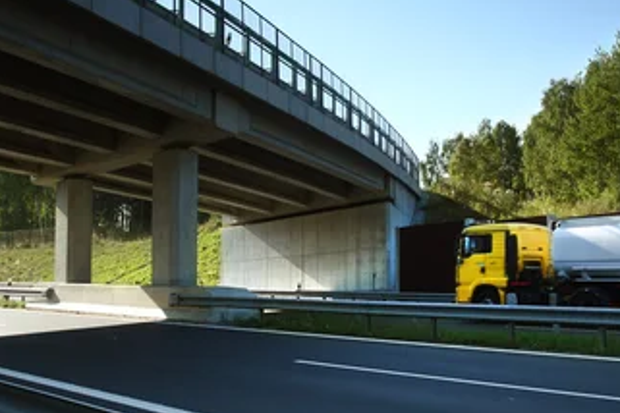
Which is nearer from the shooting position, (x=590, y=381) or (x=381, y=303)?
(x=590, y=381)

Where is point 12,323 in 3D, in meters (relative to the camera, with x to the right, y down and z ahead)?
(-7.90, 3.18, 20.01)

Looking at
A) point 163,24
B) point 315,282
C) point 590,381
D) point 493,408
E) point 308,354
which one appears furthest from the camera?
point 315,282

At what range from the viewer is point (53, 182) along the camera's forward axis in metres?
29.4

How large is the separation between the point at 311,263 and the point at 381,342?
2589 centimetres

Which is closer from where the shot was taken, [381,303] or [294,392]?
[294,392]

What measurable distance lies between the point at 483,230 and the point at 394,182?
15568mm

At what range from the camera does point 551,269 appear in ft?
63.0

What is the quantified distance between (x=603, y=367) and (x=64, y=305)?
20.2m

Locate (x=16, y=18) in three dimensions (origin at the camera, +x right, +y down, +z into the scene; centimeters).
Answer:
(-579, -371, 1548)

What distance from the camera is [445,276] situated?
2971 cm

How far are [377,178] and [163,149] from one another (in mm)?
12873

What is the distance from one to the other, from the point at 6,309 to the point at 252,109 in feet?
38.2

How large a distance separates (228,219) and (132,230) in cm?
3557

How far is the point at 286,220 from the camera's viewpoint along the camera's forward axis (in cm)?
4214

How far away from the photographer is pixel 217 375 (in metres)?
9.93

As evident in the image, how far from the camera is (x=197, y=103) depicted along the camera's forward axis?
68.8 ft

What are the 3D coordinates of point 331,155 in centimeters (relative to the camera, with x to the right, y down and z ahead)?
(89, -200, 2876)

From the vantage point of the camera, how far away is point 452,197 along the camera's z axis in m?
46.7

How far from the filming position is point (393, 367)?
34.1ft

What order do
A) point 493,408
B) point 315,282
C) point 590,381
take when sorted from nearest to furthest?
1. point 493,408
2. point 590,381
3. point 315,282

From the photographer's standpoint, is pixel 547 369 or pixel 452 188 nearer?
pixel 547 369

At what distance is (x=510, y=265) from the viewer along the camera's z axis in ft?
64.0
